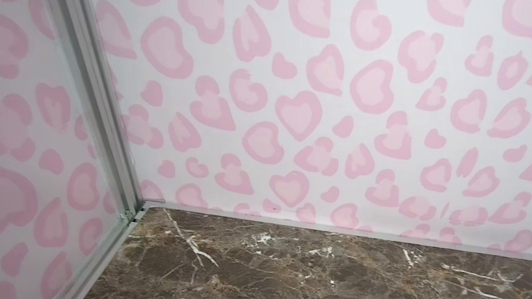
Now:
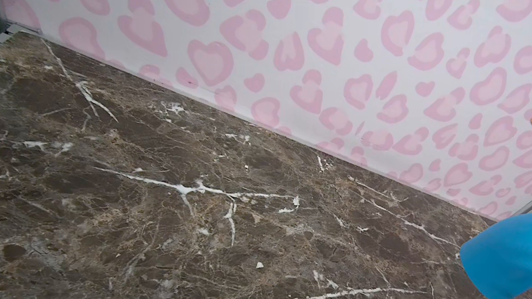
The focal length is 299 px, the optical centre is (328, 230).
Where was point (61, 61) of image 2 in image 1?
[176, 223]
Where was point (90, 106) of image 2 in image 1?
[197, 258]
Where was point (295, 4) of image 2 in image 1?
[357, 121]
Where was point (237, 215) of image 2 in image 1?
out of view
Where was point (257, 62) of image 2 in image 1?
[330, 177]
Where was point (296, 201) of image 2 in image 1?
out of view
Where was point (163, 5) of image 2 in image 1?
[247, 157]
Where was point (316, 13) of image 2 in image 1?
[379, 122]
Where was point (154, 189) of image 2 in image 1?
out of view
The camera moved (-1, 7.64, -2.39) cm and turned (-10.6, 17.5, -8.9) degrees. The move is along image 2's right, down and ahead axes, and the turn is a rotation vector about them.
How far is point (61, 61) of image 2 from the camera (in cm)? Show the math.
Match in image 1: (176, 223)
Lens distortion: small, but non-square pixels can throw off triangulation
Depth by eye ≈ 42.5 cm
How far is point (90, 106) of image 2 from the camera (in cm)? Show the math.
Match in image 1: (197, 258)
Lens distortion: small, but non-square pixels can throw off triangulation
Depth by eye ≈ 40.8 cm
